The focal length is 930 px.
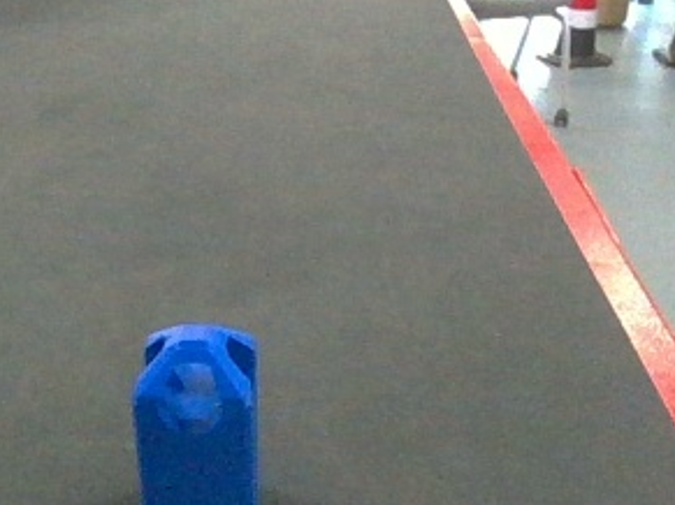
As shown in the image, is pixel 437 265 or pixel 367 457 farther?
pixel 437 265

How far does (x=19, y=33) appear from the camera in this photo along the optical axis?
1155 millimetres

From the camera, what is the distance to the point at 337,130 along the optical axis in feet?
2.911

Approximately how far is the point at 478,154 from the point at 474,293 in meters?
0.267

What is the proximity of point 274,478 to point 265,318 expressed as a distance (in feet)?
0.505

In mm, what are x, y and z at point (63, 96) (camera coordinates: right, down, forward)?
(-281, -160, 952)

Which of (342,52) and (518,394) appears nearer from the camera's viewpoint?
(518,394)

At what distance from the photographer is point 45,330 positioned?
0.540 meters

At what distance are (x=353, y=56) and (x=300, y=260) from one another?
0.518 m

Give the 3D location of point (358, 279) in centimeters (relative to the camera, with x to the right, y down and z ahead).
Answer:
(1.3, 1.8, 61.3)

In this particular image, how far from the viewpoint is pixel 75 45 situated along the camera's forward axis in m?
1.118

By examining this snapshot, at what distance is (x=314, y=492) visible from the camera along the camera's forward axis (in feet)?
1.358

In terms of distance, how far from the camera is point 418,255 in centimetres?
65.1

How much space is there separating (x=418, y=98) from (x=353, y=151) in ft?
0.558

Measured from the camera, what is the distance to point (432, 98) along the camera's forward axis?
0.979 metres

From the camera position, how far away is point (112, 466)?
423 millimetres

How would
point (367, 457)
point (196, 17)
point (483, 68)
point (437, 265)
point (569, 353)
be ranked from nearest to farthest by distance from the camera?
point (367, 457) < point (569, 353) < point (437, 265) < point (483, 68) < point (196, 17)

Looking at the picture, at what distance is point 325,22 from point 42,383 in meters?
0.851

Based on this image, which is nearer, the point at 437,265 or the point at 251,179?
the point at 437,265

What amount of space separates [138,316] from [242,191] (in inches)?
8.54

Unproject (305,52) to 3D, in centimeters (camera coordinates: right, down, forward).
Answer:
(-4.0, -23.4, 111.3)

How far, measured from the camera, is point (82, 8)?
128.0 centimetres

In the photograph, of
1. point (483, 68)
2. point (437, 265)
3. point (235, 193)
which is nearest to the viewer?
point (437, 265)
